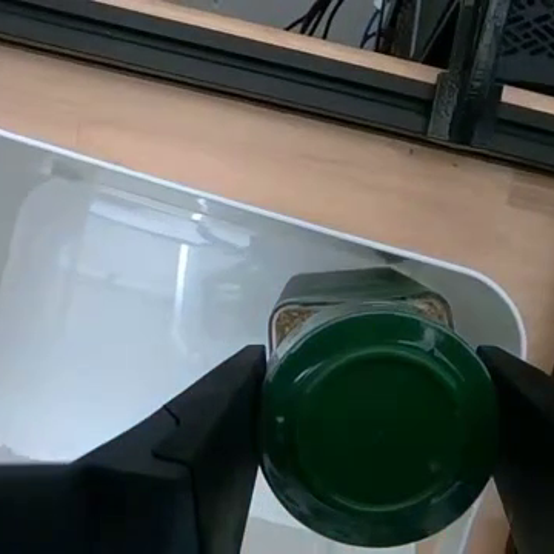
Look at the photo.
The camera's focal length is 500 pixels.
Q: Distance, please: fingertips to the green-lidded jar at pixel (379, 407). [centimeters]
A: 2.7
